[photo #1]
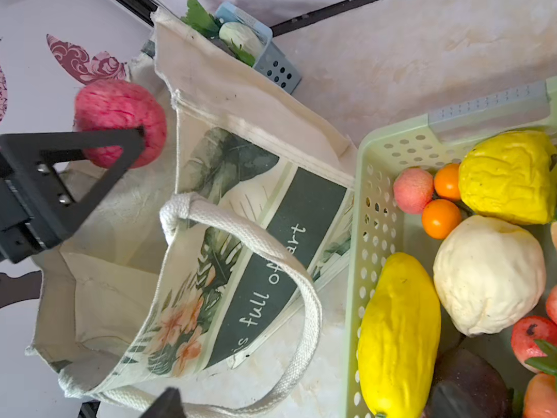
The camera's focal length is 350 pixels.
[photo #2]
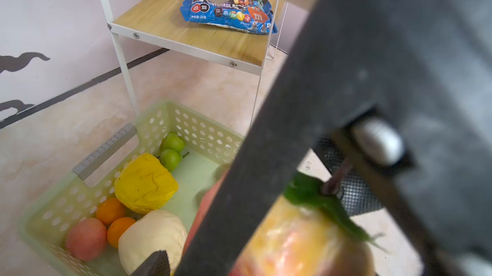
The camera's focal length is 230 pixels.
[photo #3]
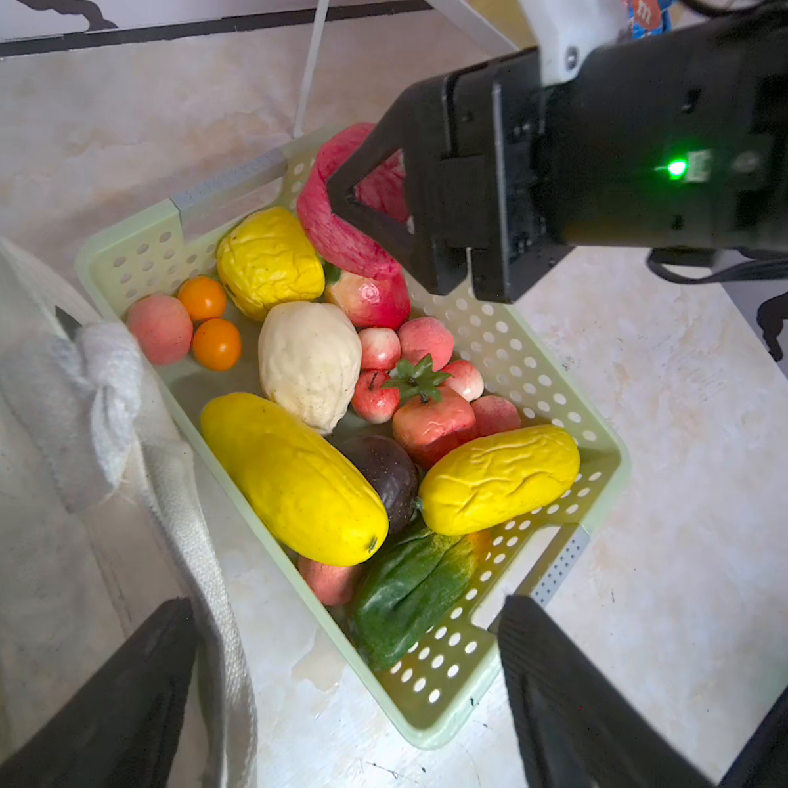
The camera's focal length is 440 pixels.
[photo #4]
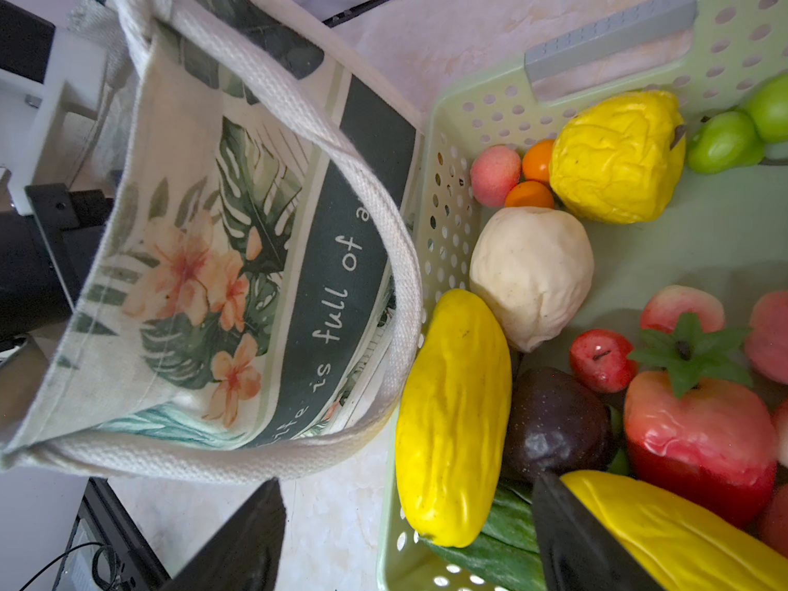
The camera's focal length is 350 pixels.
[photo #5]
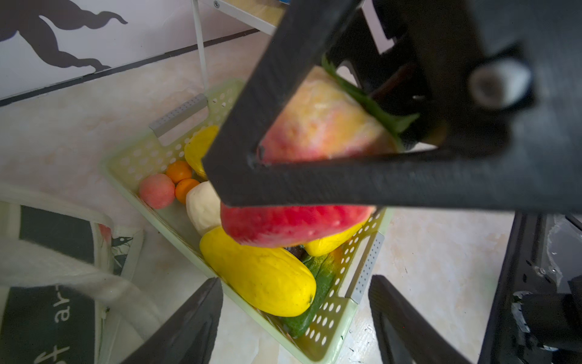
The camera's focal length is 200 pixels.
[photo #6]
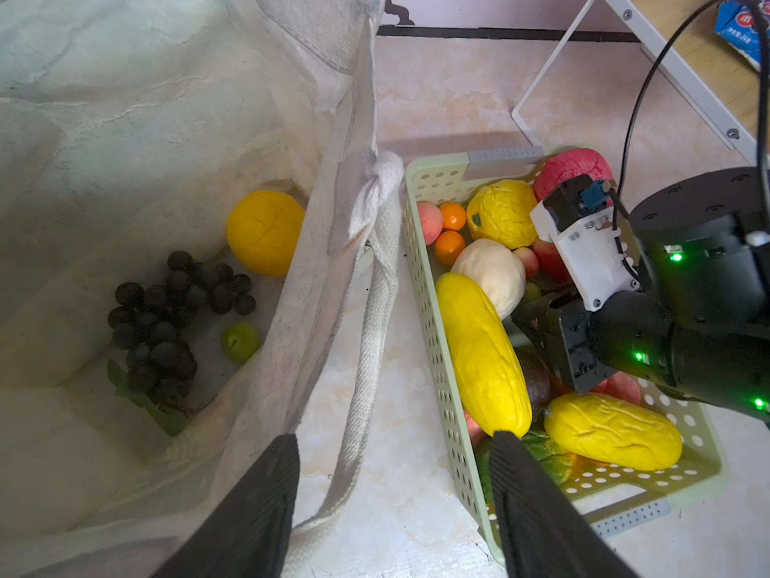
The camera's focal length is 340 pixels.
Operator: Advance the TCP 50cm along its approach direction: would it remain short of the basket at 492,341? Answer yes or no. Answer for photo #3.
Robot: No
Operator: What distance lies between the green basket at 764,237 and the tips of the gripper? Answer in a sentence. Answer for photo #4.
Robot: The green basket at 764,237 is 23.2cm away.
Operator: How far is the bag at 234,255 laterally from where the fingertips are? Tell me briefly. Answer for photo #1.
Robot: 5.8cm left.
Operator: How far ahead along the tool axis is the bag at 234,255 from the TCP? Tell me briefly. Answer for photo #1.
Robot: Looks like 18.1cm.
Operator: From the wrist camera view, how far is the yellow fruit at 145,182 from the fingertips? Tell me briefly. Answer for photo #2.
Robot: Approximately 21.7cm.
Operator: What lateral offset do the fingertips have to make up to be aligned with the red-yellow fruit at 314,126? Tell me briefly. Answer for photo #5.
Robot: Close to 0.6cm right.
